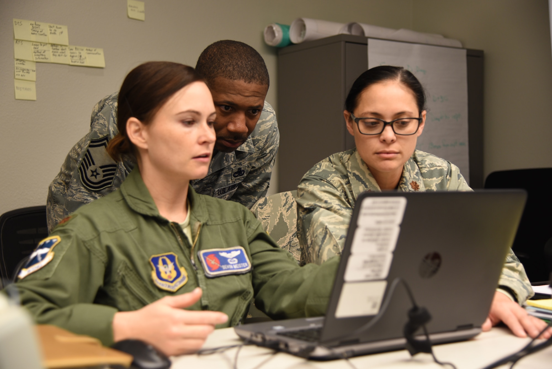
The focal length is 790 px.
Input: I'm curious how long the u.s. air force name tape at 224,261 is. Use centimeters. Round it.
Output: 9 cm
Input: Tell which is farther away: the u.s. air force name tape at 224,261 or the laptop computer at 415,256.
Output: the u.s. air force name tape
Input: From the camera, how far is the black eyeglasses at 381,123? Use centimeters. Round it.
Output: 170 cm
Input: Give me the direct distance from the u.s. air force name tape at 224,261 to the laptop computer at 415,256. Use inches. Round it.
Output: 18 in
